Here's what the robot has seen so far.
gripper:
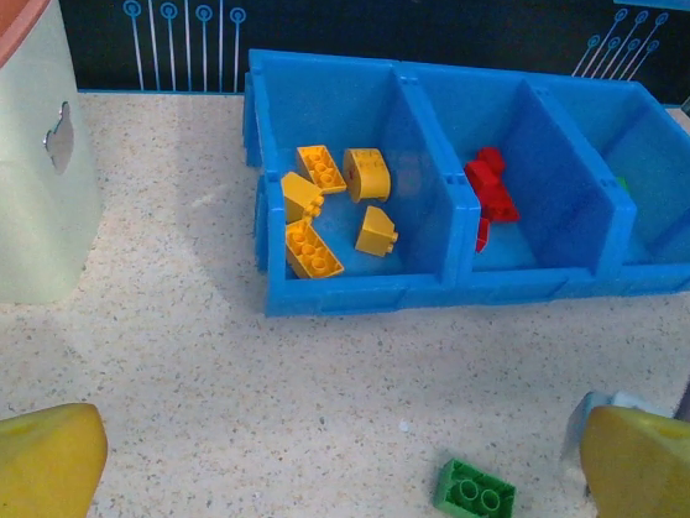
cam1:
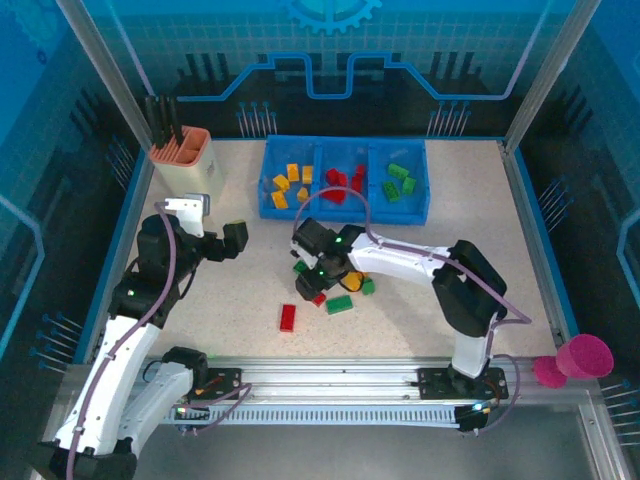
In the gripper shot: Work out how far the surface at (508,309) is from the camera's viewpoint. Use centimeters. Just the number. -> 46
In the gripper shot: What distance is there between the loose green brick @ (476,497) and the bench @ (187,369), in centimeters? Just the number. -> 23
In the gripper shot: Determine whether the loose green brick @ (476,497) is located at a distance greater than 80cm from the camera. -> no
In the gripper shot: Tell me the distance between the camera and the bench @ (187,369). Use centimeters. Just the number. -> 36
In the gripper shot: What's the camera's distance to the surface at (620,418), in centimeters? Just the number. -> 8
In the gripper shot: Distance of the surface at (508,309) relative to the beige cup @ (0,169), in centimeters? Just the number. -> 41
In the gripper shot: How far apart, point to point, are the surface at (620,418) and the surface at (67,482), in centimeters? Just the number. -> 10
